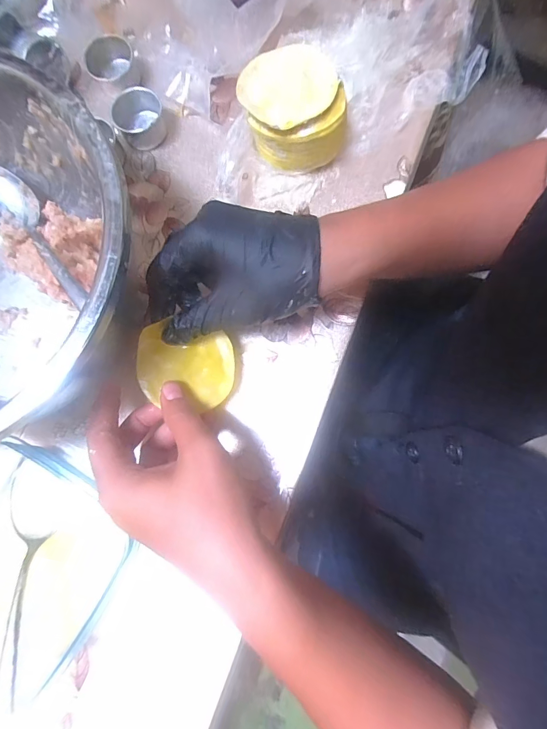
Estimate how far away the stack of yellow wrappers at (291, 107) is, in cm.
29.8
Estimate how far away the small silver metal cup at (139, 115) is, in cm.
33.0
